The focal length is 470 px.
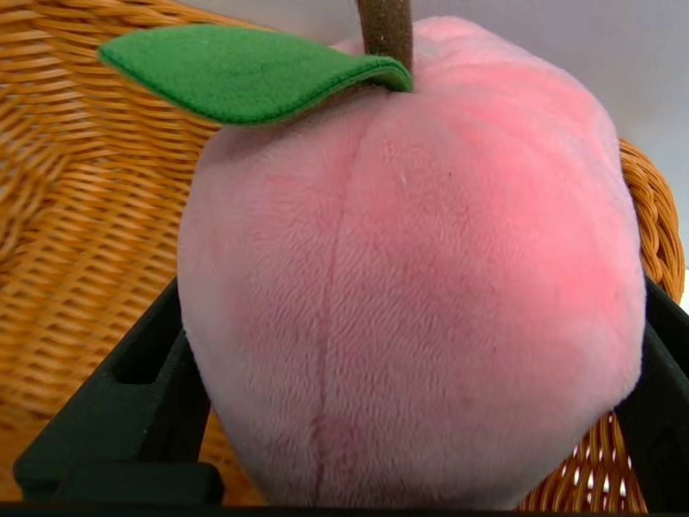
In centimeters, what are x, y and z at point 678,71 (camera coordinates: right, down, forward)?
(10.3, -5.8, 13.9)

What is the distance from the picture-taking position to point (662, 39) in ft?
0.428

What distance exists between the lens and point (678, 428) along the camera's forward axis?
68 millimetres

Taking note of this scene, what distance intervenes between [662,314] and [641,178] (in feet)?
0.341

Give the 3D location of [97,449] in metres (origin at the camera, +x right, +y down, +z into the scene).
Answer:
(-0.033, 0.026, 0.063)

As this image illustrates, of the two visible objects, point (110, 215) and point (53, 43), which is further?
point (110, 215)

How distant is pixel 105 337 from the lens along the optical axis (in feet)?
0.677

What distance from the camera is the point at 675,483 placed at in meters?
0.068

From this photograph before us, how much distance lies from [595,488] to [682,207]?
13.5 cm

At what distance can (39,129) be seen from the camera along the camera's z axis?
0.216 m

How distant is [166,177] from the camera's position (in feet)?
0.770

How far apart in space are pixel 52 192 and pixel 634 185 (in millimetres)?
253

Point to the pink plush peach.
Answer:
(418, 216)

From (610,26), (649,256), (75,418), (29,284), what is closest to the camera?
(75,418)

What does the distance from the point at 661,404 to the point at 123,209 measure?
0.225m

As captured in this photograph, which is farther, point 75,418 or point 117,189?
point 117,189

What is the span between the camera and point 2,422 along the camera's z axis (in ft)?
0.603

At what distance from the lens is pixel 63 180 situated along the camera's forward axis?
0.229 m
